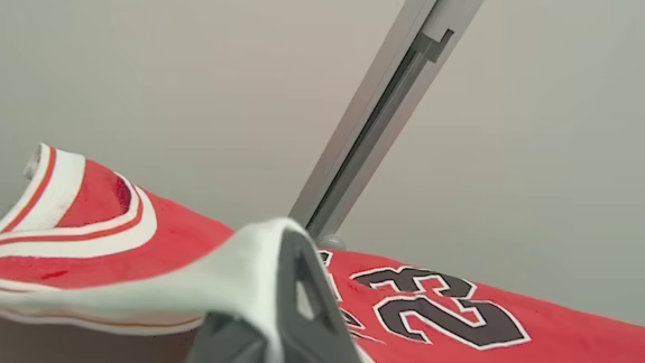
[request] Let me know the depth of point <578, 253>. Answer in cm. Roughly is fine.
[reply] 78 centimetres
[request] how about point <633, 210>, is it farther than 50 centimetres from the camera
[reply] yes
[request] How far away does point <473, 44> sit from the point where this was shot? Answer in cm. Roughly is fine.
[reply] 58 centimetres
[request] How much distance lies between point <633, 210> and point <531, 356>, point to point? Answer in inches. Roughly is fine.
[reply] 22 inches
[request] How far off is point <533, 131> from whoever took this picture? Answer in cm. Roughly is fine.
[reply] 66 centimetres
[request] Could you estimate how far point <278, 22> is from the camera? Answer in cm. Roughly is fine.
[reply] 52 centimetres
